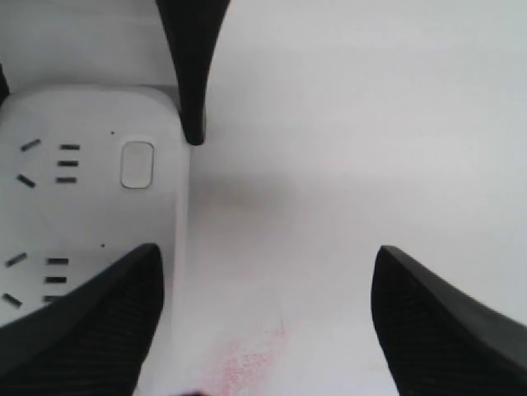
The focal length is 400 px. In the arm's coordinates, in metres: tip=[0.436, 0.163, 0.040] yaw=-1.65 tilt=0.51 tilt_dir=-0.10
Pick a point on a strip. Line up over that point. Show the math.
Strip: at (90, 206)
Where the gripper would land: (261, 278)
Error right in the image ≈ -0.063 m
Error up in the image ≈ 0.027 m
Image right, in the arm's axes = (cos(yaw), sin(yaw)) = (cos(-1.65), sin(-1.65)) = (-0.079, -0.997)
Image up, in the arm's axes = (-sin(yaw), cos(yaw)) = (0.997, -0.079)
Move = error right · image right + error up · image up = -0.063 · (-0.079, -0.997) + 0.027 · (0.997, -0.079) = (0.032, 0.061) m
Goal = tip + move = (0.436, 0.163) + (0.032, 0.061) = (0.468, 0.224) m
Length of the move = √(0.032² + 0.061²) = 0.069 m
Lined up to begin with (within 0.02 m)? 0.069 ≥ 0.02, so no
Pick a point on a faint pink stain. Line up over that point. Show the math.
Faint pink stain: at (246, 360)
Where the gripper would land: (261, 278)
Error right in the image ≈ -0.005 m
Error up in the image ≈ -0.034 m
Image right, in the arm's axes = (cos(yaw), sin(yaw)) = (cos(-1.65), sin(-1.65)) = (-0.079, -0.997)
Image up, in the arm's axes = (-sin(yaw), cos(yaw)) = (0.997, -0.079)
Move = error right · image right + error up · image up = -0.005 · (-0.079, -0.997) + (-0.034) · (0.997, -0.079) = (-0.034, 0.008) m
Goal = tip + move = (0.436, 0.163) + (-0.034, 0.008) = (0.402, 0.171) m
Length of the move = √((-0.034)² + 0.008²) = 0.035 m
Lined up to begin with (within 0.02 m)? 0.035 ≥ 0.02, so no
